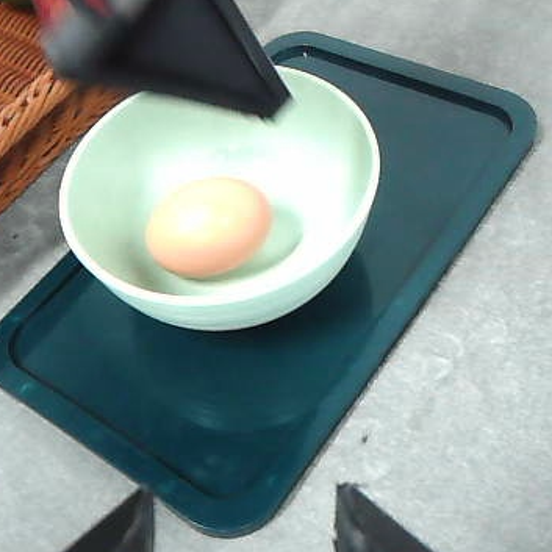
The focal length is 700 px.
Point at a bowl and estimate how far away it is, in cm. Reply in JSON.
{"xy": [313, 158], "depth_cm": 32.6}
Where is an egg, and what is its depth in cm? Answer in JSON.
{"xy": [208, 225], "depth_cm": 30.4}
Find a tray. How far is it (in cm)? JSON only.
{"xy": [216, 419], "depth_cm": 30.1}
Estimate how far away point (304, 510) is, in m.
0.279
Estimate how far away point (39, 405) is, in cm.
31.4
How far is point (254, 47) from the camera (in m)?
0.239
